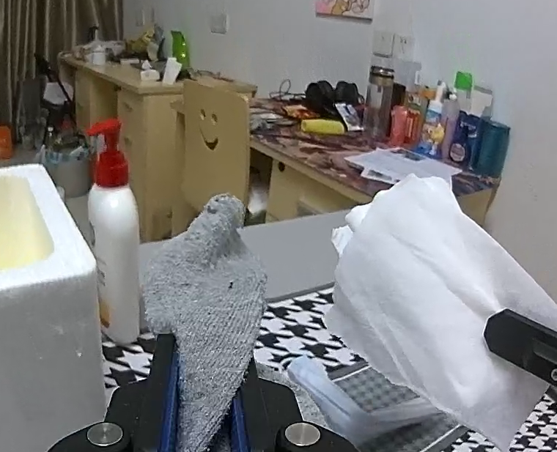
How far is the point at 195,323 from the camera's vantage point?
4.47 inches

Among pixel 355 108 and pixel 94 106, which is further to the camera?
pixel 94 106

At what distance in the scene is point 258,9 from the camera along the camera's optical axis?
6.297 ft

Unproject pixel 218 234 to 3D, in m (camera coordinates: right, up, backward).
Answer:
(-0.020, -0.003, -0.147)

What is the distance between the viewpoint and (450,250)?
0.615 ft

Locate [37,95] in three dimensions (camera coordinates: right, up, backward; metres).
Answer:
(-1.695, 0.954, -2.799)

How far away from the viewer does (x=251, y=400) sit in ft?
0.293

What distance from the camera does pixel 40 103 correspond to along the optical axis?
2810 mm

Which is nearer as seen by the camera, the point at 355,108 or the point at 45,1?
the point at 355,108

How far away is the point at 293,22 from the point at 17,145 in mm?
2454

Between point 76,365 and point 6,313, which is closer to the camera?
point 6,313

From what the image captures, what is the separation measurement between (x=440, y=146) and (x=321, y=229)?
700mm

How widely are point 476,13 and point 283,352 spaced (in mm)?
1180

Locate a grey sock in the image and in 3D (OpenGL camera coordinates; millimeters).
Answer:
(212, 329), at (-16, -26, -111)

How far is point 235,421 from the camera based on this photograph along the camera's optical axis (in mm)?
85

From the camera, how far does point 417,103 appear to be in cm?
127.5

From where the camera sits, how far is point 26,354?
0.658ft

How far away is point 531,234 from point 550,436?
925 mm
